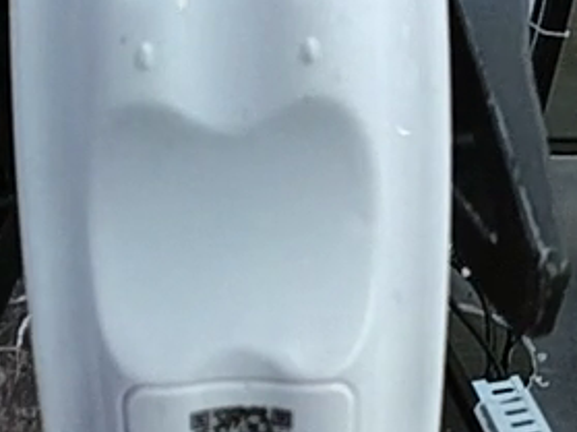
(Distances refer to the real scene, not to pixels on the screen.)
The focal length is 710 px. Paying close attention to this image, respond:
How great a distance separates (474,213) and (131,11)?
62mm

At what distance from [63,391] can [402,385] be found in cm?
3.7

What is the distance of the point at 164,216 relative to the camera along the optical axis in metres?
0.070

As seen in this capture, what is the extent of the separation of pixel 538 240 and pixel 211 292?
4.4 cm

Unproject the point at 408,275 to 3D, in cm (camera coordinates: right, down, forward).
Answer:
(1.3, 0.6, 7.5)

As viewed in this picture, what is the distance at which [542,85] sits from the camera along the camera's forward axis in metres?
0.733

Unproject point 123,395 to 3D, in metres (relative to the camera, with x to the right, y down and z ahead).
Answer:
(-0.017, 0.019, 0.073)

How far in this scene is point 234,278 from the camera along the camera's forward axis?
0.071 meters

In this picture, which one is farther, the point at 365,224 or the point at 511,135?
the point at 511,135

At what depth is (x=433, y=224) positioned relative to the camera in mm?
77

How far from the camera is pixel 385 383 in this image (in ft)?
0.246

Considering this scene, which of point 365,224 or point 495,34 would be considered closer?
point 365,224

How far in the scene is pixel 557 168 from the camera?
0.773 m

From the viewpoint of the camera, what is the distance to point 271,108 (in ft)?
0.225

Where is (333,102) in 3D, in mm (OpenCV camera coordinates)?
(5, -11, 69)

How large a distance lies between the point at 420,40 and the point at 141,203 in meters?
0.033

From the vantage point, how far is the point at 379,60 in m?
0.070

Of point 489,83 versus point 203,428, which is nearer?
point 203,428

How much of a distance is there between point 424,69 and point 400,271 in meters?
0.021

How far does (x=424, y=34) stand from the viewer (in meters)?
0.073
